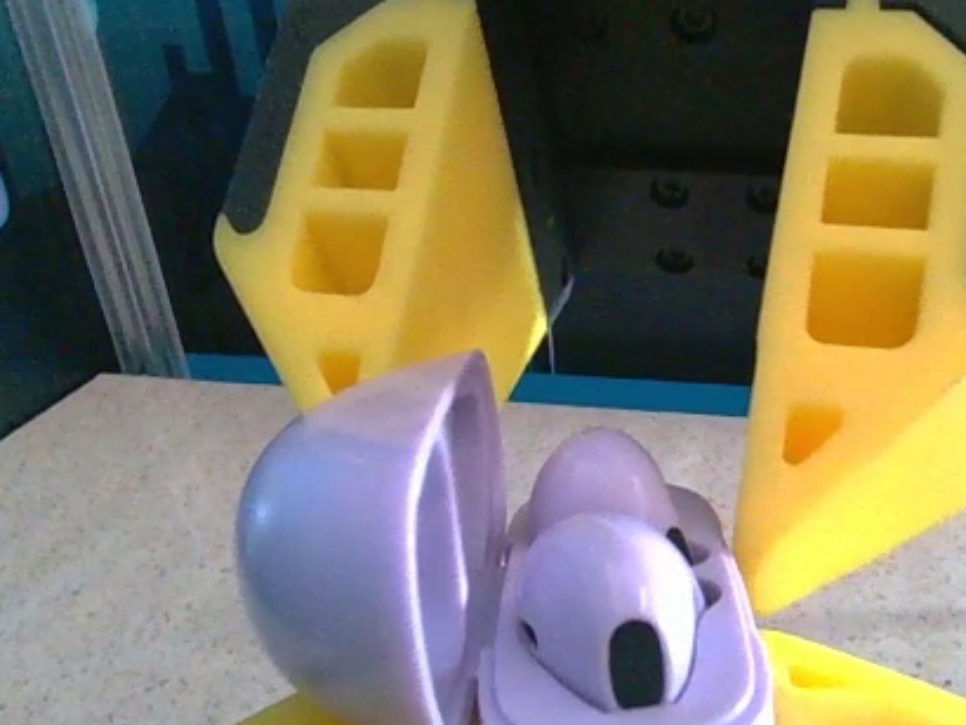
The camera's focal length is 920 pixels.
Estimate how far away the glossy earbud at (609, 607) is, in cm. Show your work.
Actual size ~ 1.2 cm
Edge pixels: (593, 705), (624, 517)
Size in the image = sqrt((624 - 593)**2 + (705 - 517)**2) = 191 px
Depth = focal length * actual size / size in the image = 920 * 1.2 / 191 = 5.8 cm
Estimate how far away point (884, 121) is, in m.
0.10
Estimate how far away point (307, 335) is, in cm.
9.6
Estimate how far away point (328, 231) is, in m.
0.10
